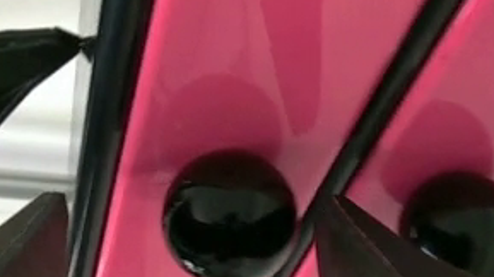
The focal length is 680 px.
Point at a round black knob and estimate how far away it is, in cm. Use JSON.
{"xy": [231, 212], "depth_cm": 14.0}
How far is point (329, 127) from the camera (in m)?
0.148
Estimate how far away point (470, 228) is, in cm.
15.3
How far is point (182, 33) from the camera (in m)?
0.127
